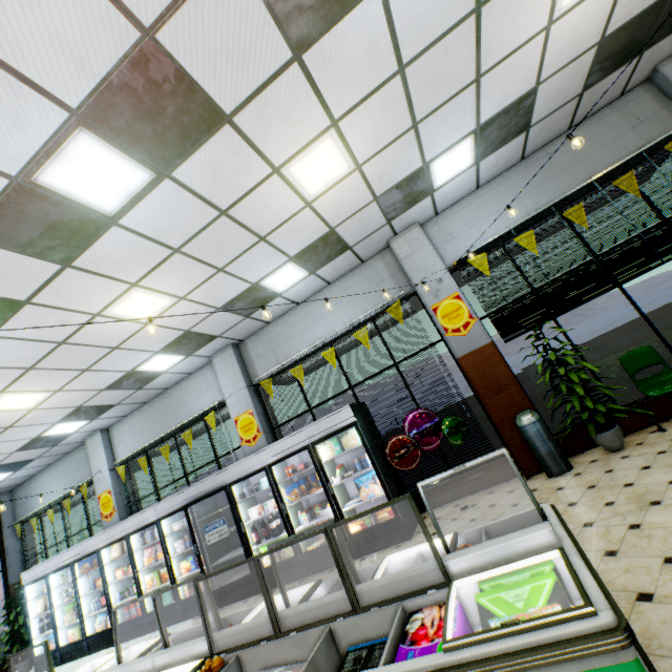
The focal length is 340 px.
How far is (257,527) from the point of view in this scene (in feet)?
22.3

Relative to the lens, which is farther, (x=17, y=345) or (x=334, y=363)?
(x=334, y=363)

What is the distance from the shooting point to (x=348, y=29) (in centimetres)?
311

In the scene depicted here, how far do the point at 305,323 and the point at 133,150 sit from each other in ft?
16.2

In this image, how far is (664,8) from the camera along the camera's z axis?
4.53 metres

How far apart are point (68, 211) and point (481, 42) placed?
16.1ft

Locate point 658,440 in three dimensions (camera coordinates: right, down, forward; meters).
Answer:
(4.39, 1.42, 4.57)

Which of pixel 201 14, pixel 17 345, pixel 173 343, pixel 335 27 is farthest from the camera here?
pixel 173 343

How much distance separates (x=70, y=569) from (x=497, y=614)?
10625 millimetres

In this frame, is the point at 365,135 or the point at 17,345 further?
the point at 17,345

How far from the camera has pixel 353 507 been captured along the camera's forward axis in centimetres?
571

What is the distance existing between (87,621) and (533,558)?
10.7 m

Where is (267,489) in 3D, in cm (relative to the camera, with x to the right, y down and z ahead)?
(-145, 325, 709)

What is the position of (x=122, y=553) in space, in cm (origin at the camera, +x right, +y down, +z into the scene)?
(-495, 504, 778)

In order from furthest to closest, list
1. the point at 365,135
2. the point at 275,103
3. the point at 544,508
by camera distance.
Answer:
the point at 365,135 → the point at 275,103 → the point at 544,508

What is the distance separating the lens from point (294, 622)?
2.19 meters

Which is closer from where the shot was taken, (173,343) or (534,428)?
(534,428)

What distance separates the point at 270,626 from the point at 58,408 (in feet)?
25.3

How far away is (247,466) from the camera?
6.55 metres

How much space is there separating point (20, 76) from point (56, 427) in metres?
8.51

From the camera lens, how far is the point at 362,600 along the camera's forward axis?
2.04 meters

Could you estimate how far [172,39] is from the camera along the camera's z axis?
263 centimetres

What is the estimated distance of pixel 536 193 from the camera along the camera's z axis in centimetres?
626
